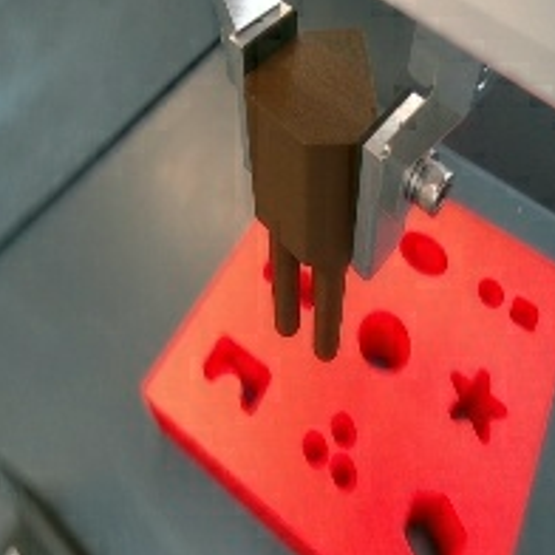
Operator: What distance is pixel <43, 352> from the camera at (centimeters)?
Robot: 36.0
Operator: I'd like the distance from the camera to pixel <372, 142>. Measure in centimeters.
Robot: 11.1
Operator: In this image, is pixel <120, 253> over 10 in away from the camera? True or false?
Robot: true
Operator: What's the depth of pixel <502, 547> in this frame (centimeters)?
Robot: 24.1
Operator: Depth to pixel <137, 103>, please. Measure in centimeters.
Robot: 47.6
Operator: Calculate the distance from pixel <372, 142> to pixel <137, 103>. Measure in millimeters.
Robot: 420
